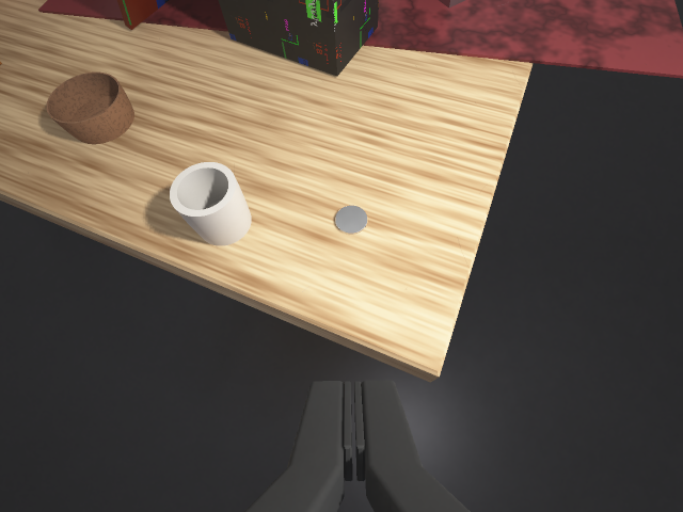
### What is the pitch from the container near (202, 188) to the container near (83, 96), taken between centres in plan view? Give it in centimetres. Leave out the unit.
13.5

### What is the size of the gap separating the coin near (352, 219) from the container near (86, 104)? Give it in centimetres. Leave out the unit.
16.7

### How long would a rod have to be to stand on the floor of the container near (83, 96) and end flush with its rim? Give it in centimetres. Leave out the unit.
1.8

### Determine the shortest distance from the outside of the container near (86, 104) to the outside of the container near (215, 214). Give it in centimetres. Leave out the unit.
9.4

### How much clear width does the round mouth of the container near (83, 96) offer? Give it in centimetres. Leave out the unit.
4.7

